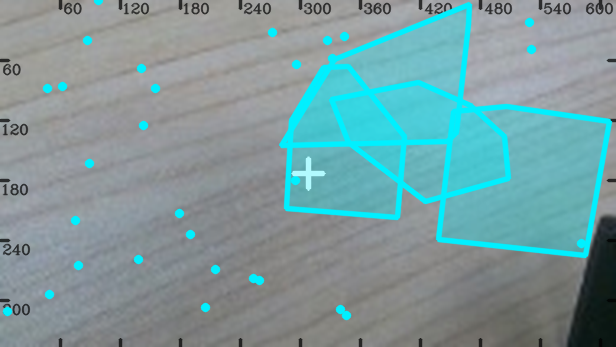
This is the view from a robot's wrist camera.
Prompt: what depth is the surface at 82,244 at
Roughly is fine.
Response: 10 cm

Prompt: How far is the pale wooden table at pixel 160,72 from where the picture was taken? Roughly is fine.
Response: 12 cm

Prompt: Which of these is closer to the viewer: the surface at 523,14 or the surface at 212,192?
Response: the surface at 212,192

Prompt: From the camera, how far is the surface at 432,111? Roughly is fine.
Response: 12 cm

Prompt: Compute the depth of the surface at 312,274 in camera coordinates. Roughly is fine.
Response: 11 cm

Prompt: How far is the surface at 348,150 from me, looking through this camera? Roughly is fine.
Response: 12 cm

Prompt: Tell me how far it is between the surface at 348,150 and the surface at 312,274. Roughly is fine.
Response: 2 cm

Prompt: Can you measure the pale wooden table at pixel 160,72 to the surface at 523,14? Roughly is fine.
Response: 7 cm

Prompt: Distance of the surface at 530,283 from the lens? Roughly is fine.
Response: 11 cm

